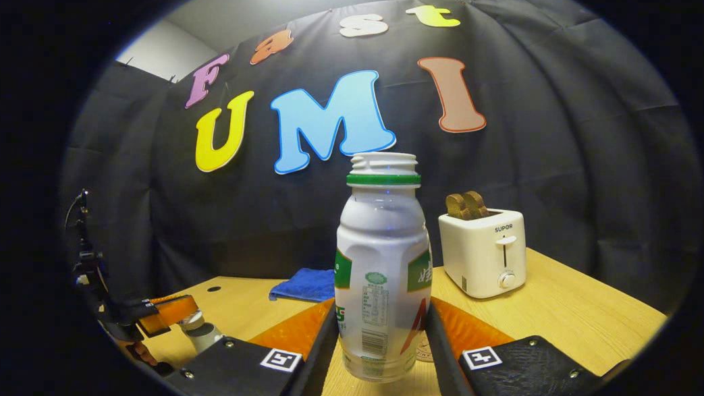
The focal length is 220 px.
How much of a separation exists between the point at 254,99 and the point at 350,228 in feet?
2.513

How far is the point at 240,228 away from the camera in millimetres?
645

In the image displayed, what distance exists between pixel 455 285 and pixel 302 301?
349mm

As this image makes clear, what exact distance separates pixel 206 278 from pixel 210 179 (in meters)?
0.466

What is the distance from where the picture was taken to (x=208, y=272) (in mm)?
702

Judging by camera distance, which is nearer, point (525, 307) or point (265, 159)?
point (525, 307)

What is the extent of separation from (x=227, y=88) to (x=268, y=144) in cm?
46.9

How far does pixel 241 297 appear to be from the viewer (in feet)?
1.593

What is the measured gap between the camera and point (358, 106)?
54.5 cm

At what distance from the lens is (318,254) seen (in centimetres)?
59.6

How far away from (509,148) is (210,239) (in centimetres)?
106.6

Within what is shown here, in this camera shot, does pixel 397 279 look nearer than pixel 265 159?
Yes

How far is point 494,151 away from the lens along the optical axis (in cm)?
48.3

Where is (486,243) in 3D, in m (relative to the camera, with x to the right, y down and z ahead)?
(0.204, 0.078, 0.276)

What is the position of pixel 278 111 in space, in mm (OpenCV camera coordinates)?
(-238, -307, 602)

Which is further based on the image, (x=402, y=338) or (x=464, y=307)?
(x=464, y=307)

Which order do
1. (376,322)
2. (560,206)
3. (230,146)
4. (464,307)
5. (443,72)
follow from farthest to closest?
(230,146) > (443,72) > (560,206) > (464,307) > (376,322)

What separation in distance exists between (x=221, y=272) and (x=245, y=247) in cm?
21.5

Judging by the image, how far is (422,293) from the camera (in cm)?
9.6

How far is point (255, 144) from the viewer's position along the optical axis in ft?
2.023

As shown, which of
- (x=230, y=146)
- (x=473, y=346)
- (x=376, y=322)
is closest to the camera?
(x=473, y=346)

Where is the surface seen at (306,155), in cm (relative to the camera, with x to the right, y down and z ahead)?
(-12.8, -13.2, 57.3)

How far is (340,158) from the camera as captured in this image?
0.556 meters
